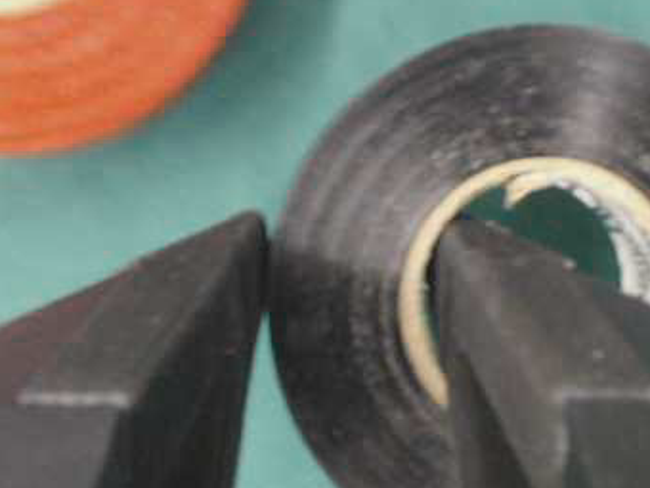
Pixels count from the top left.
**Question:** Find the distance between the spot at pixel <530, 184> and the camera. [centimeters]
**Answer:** 15.4

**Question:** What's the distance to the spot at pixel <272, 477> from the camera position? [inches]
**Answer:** 7.5

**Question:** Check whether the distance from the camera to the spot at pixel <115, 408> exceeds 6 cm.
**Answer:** Yes.

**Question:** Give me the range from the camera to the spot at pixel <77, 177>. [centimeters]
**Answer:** 18.7

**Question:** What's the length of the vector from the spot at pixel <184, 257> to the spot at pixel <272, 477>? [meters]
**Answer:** 0.067

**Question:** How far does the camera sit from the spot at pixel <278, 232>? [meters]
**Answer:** 0.150

